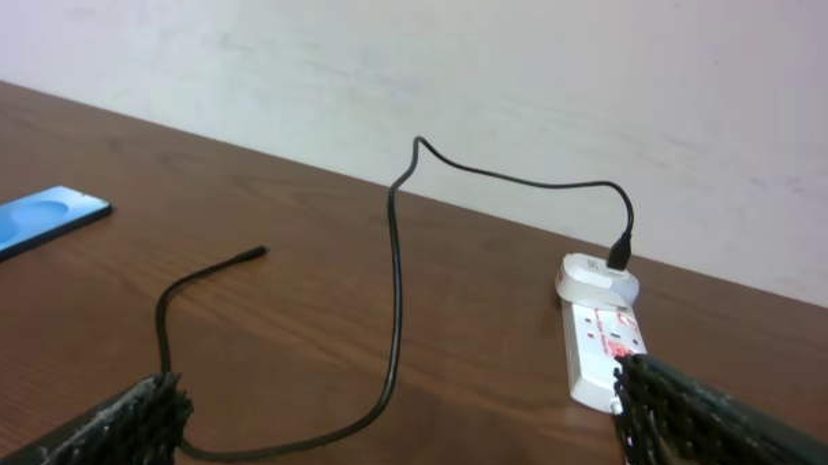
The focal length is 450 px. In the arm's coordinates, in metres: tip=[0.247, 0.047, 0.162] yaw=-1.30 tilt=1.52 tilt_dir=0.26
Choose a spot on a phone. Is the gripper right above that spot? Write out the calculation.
Phone: pixel (6, 230)
Spot straight below the gripper: below the image
Gap right in the image ≈ -0.314 m
Gap up in the image ≈ 0.276 m
Image right, in the arm's axes = (cos(yaw), sin(yaw)) = (cos(-1.30), sin(-1.30)) = (0.267, -0.964)
Image up, in the arm's axes = (-sin(yaw), cos(yaw)) = (0.964, 0.267)
Move = gap right · image right + gap up · image up = -0.314 · (0.267, -0.964) + 0.276 · (0.964, 0.267) = (0.182, 0.376) m
New position = tip + move = (0.247, 0.047) + (0.182, 0.376) = (0.429, 0.423) m
Distance to move = √(0.182² + 0.376²) = 0.418 m
Lined up (within 0.02 m)? 0.418 ≥ 0.02, so no
